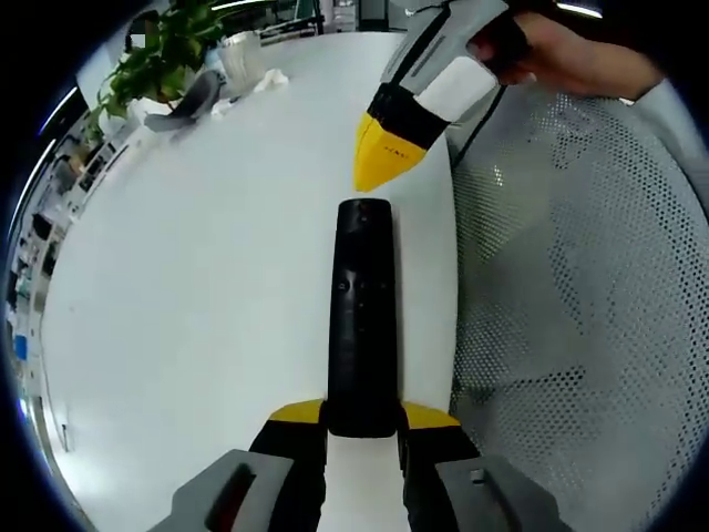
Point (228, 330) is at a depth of 14.2 cm.
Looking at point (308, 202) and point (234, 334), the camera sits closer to point (234, 334).
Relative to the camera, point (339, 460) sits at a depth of 11.2 cm.
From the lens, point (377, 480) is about 10.7 cm away.
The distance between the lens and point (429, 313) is 14.5 cm.
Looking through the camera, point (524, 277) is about 12.8 cm away.
